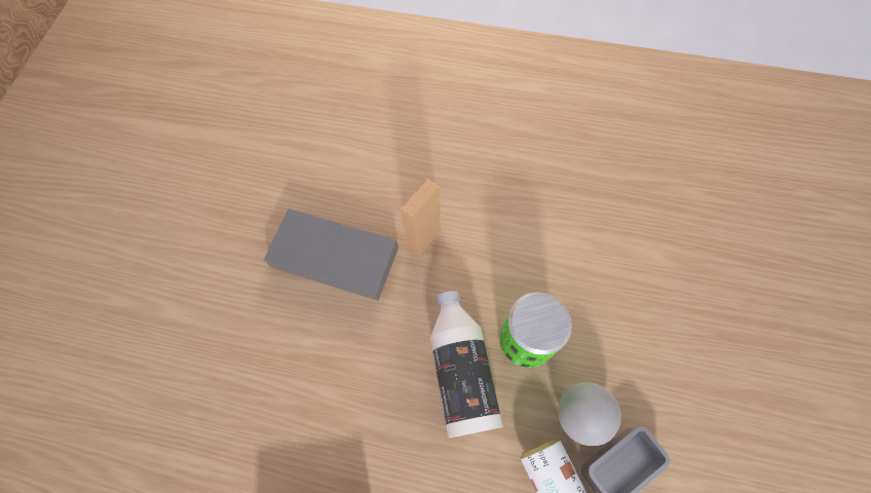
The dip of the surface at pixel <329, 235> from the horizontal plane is 0°.
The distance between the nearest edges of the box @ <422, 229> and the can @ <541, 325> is 6 inches.
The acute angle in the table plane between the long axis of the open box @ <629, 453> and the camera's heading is 58°.
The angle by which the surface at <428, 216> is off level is 90°.
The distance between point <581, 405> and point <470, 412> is 5 inches.
